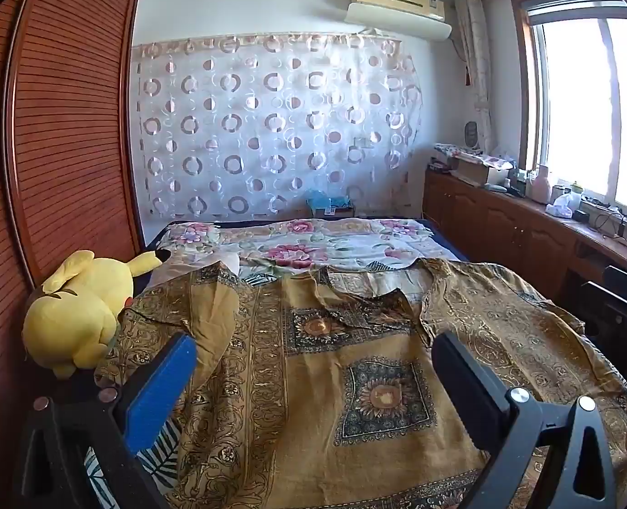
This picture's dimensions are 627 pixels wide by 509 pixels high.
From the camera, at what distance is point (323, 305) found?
0.39 metres

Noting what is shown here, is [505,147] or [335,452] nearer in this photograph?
[335,452]

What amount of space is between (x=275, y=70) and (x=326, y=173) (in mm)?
901

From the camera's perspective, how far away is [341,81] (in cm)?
182.3

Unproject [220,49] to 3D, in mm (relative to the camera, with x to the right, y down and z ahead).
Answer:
(-677, -1502, 1577)

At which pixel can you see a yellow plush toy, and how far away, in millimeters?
(78, 311), 440 millimeters

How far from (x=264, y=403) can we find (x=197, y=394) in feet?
0.22

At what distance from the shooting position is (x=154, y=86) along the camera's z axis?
62.35 inches

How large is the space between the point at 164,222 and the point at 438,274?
83.28 inches

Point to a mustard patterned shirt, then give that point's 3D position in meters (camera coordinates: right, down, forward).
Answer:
[320, 407], at (0.006, 0.139, 0.229)

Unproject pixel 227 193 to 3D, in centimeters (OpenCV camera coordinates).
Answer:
(-64.5, -46.0, 202.9)

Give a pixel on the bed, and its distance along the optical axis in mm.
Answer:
[320,234], 1403 mm

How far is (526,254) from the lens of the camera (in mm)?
1234

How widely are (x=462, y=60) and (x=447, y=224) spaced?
1558mm

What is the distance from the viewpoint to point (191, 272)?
1.237 ft

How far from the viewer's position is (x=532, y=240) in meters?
1.18

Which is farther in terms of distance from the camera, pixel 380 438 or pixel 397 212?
pixel 397 212

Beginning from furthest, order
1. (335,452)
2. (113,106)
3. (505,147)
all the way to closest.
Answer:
(505,147)
(113,106)
(335,452)

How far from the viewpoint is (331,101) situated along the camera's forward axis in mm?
1877

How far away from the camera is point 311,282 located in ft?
1.46
